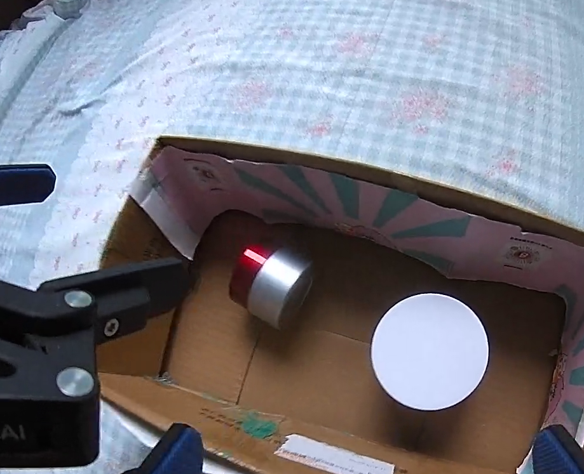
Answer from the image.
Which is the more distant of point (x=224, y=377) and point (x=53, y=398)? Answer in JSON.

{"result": "point (x=224, y=377)"}

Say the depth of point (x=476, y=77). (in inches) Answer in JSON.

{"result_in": 12.4}

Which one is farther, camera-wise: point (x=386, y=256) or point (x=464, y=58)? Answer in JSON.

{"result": "point (x=464, y=58)"}

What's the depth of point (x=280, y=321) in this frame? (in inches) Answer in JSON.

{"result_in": 9.9}

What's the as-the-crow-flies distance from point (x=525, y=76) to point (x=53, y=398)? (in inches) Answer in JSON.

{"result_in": 15.8}

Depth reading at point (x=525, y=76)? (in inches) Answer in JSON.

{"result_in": 11.9}

